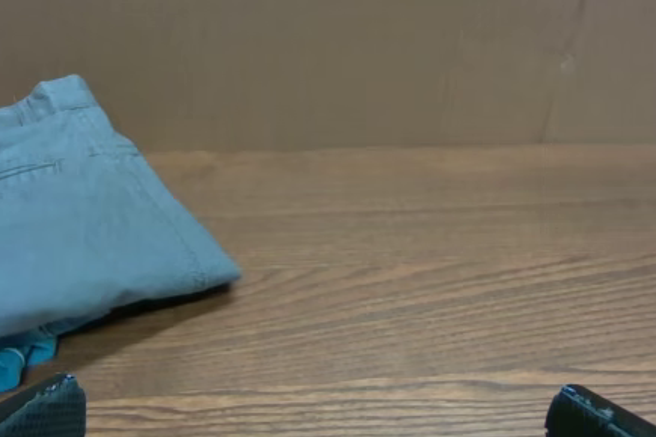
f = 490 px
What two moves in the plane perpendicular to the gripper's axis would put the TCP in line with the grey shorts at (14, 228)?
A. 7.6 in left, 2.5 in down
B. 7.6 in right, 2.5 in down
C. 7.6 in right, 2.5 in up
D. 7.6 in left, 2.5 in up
A. 7.6 in left, 2.5 in down
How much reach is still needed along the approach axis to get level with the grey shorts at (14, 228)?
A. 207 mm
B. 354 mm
A. 207 mm
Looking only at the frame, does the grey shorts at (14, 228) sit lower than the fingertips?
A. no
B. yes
A. no
